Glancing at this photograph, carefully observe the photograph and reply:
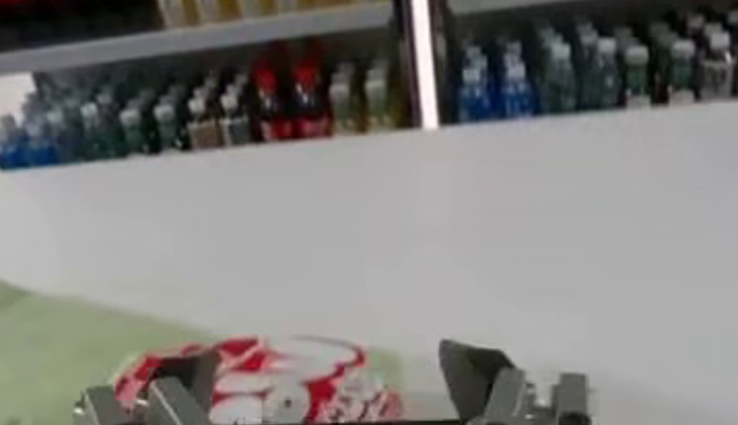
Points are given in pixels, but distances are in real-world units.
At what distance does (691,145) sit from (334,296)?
0.818 ft

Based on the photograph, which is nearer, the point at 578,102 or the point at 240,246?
the point at 240,246

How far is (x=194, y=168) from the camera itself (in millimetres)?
500

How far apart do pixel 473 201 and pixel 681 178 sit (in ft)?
0.392

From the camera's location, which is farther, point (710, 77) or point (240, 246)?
point (710, 77)

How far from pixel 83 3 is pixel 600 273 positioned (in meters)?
1.235

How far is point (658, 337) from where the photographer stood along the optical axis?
0.944 feet

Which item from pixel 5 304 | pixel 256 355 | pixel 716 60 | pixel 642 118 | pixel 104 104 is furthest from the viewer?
pixel 104 104

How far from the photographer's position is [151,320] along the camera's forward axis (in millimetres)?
343

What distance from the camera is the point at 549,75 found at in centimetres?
126.7

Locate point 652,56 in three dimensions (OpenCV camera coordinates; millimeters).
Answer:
(526, -287, 1304)

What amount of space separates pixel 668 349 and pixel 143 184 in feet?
1.182

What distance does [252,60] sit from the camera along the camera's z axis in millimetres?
1505

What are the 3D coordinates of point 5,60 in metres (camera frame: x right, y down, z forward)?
(-0.696, -0.288, 1.304)

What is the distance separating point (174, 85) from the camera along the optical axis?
1.491 metres

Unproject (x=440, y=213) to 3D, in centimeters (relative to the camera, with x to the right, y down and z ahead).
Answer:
(4.1, 0.1, 40.0)

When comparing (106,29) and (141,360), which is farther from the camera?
(106,29)

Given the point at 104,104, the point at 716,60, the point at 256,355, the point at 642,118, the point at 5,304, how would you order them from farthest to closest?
the point at 104,104 → the point at 716,60 → the point at 642,118 → the point at 5,304 → the point at 256,355

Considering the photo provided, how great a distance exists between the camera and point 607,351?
0.284 metres

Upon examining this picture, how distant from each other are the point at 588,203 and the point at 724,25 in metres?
1.129

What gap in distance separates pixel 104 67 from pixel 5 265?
4.208 ft

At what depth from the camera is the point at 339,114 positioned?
1.332 metres

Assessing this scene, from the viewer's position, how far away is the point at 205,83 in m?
1.497
